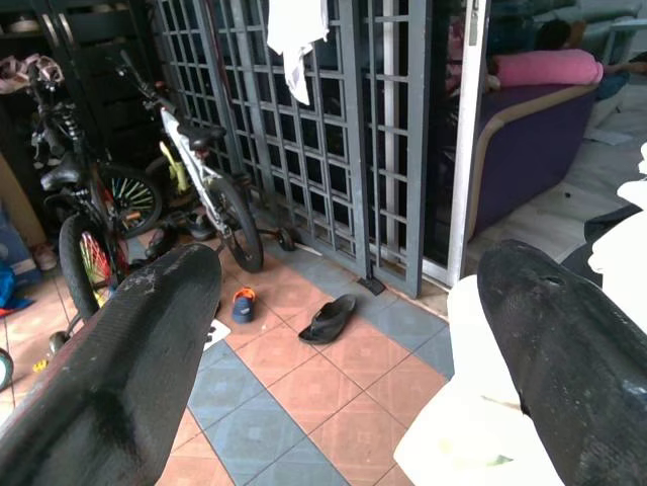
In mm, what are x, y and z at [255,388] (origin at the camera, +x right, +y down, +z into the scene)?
(-194, 380, 1065)

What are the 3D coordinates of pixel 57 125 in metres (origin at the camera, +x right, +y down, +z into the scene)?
(-0.883, -0.374, 1.325)

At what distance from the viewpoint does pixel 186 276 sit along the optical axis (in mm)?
80

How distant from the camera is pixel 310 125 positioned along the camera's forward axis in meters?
1.336

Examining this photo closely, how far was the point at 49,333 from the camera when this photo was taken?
1.327 metres

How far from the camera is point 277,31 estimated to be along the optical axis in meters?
1.179

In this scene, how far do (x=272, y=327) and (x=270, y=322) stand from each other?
0.073 feet

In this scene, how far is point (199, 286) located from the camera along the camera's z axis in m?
0.085

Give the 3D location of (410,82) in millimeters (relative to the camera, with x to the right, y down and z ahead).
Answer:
(192, -376, 982)

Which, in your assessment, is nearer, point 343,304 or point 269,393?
point 269,393

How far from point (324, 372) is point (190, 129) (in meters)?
0.941

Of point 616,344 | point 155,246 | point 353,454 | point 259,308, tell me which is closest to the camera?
point 616,344

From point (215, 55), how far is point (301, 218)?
2.302 ft

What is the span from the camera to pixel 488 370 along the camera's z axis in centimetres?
32.3

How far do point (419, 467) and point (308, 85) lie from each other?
3.813 ft

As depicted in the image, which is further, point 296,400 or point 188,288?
point 296,400

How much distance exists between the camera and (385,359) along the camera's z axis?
1.094m

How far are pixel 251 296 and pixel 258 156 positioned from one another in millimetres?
631

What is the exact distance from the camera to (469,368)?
34.2 centimetres

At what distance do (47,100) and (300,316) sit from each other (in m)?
1.095

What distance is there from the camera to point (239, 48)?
1465 mm

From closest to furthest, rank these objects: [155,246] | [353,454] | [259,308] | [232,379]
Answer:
[353,454] → [232,379] → [259,308] → [155,246]

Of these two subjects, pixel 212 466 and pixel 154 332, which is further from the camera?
pixel 212 466
